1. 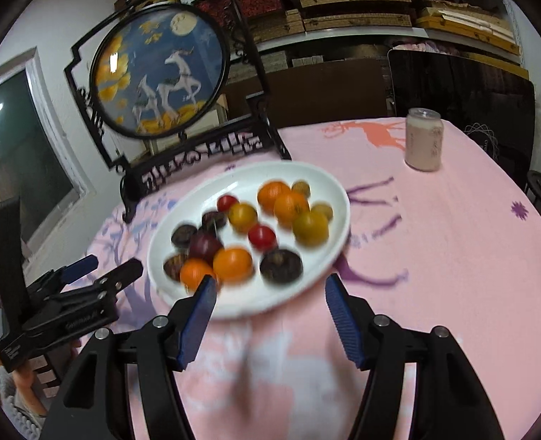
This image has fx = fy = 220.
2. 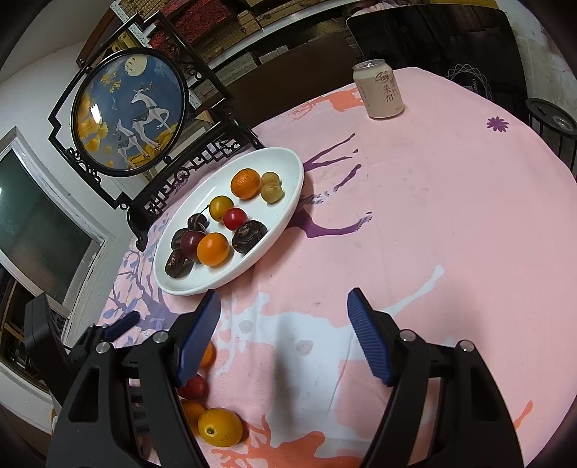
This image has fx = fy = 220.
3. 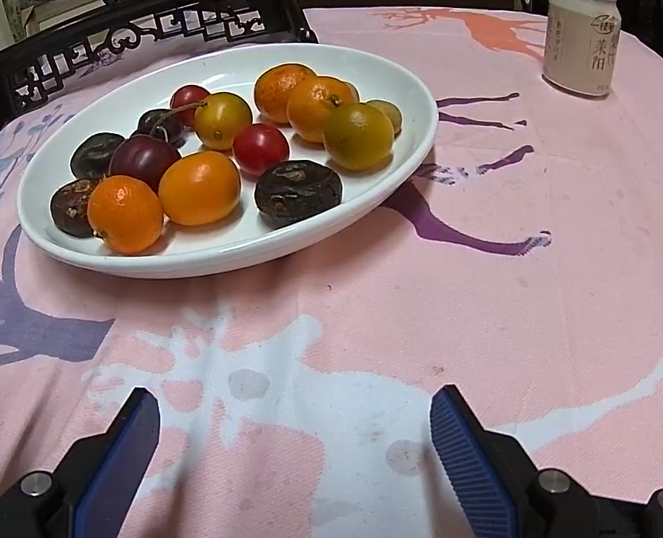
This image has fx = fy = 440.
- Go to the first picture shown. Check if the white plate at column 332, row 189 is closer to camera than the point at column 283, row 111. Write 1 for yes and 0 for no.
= 1
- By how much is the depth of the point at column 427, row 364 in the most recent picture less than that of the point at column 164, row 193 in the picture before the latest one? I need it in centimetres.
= 32.9
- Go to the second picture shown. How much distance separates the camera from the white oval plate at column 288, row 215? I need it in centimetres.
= 20.9
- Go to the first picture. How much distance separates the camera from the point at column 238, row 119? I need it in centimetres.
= 42.1
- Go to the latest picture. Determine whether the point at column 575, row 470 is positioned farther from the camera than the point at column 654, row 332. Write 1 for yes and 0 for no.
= 0
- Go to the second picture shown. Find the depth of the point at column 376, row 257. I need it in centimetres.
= 16.9
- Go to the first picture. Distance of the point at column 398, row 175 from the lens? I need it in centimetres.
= 28.7
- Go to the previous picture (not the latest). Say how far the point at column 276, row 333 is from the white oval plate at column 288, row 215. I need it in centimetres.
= 10.8
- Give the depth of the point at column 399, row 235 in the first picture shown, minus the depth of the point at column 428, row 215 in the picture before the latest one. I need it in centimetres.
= 4.8
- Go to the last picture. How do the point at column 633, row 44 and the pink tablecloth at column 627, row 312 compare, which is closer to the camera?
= pink tablecloth at column 627, row 312
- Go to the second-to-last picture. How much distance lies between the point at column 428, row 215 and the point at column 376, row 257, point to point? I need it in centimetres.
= 6.1
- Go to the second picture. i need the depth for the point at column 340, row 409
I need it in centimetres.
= 10.9
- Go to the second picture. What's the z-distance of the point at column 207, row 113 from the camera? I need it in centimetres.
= 103.9
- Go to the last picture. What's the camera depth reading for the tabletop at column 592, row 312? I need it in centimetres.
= 16.8
